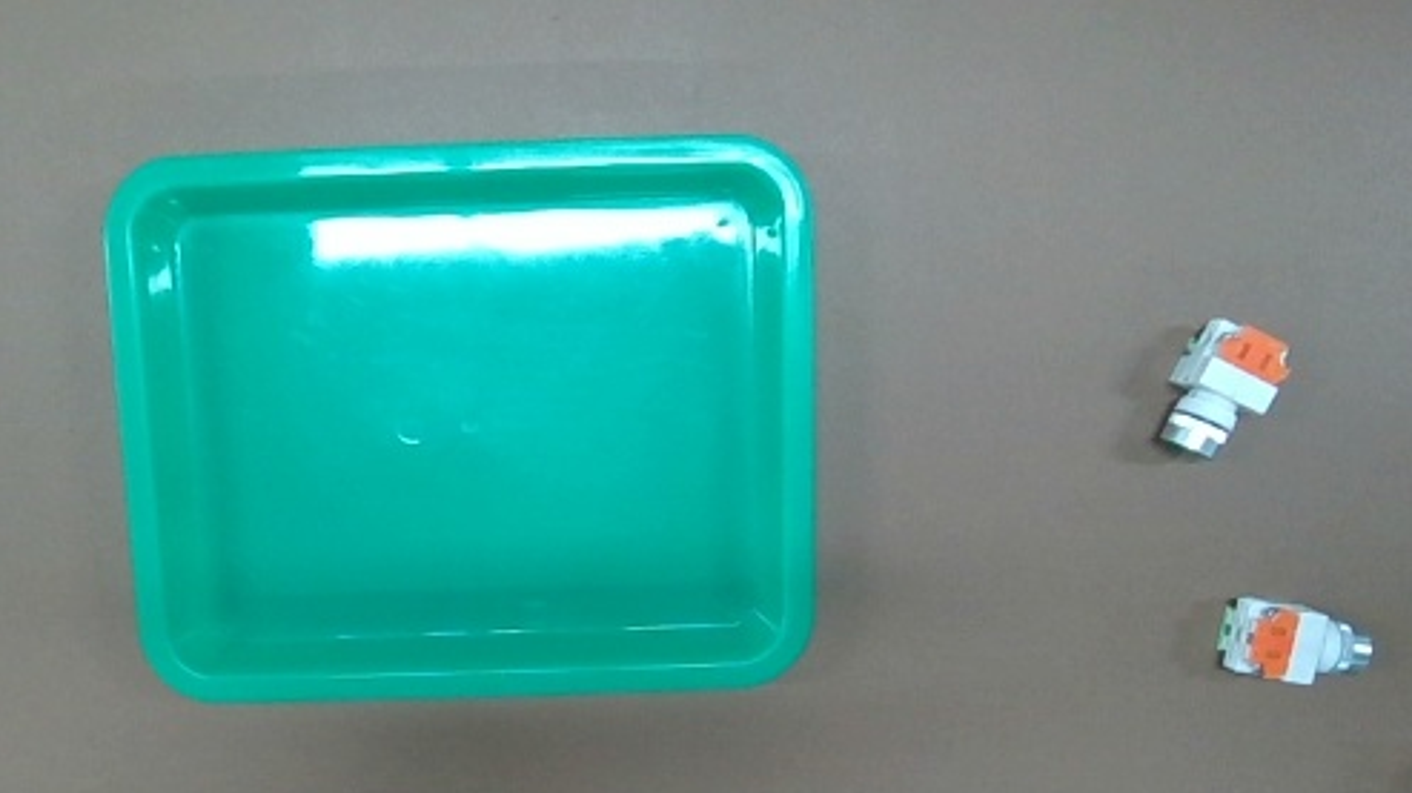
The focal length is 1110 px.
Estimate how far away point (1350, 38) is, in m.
0.53
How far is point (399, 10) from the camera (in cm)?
52.9
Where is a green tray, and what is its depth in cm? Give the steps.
Pixel: (468, 407)
Endpoints: (123, 430), (810, 409)
Size in pixels = √((810 − 123)² + (430 − 409)²) = 687 px
True size ≈ 32.8 cm
Depth = focal length × true size / size in pixels = 1110 × 32.8 / 687 = 53.0 cm
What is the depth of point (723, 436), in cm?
55.9
